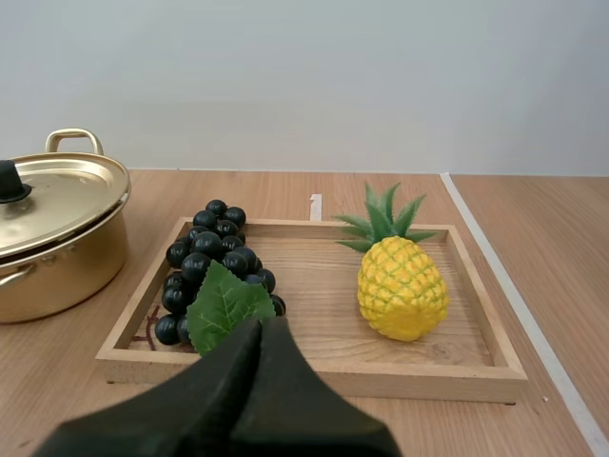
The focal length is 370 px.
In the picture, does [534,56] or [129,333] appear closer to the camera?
[129,333]

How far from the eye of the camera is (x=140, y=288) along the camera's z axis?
278 millimetres

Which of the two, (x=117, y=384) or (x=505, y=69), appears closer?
(x=117, y=384)

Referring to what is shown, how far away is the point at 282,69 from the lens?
417 mm

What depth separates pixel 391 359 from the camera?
245 millimetres

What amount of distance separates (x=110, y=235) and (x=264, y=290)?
148mm

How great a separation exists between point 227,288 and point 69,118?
38.6cm

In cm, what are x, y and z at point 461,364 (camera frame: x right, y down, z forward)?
(10.1, 8.7, 24.1)

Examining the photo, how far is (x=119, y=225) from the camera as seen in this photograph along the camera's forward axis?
1.010 ft

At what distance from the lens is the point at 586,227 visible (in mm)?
382

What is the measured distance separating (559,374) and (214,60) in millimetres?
433

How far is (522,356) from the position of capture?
25.5 cm

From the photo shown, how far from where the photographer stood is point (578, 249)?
13.81 inches

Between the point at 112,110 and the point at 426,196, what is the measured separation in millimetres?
398

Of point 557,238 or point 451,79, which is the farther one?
point 451,79

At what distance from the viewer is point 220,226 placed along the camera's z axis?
0.31 meters

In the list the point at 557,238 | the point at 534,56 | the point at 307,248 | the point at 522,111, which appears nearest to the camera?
the point at 307,248

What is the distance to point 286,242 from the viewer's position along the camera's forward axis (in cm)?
34.8

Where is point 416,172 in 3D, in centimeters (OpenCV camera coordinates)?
(14.4, -7.8, 48.4)

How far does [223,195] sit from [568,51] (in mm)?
413

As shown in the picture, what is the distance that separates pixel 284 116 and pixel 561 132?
0.34m

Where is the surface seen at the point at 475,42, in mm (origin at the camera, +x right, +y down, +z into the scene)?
(181, -204, 392)

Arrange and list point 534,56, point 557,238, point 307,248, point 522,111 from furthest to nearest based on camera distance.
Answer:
point 522,111
point 534,56
point 557,238
point 307,248
